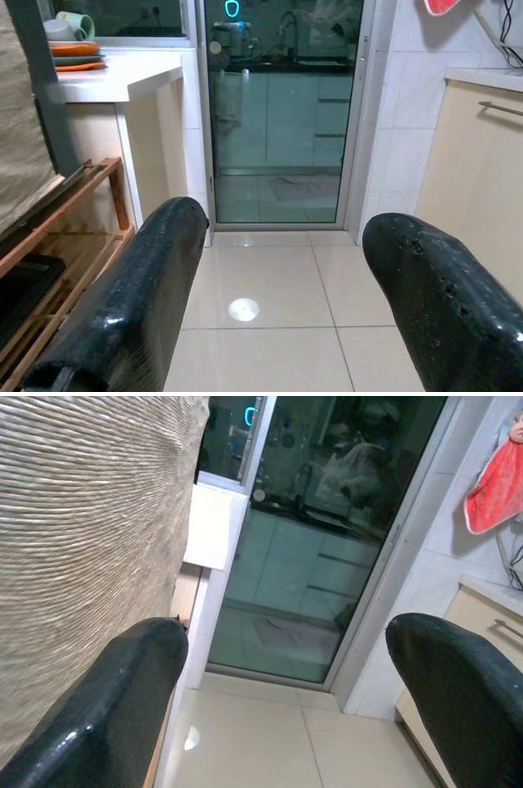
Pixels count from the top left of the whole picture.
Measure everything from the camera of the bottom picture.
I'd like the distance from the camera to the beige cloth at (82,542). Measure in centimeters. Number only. 11.4
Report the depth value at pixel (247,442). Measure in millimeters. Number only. 1001
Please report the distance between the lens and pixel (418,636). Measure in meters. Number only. 0.086
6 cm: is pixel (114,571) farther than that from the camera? yes
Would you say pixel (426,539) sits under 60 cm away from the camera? no
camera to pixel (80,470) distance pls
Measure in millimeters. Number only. 103
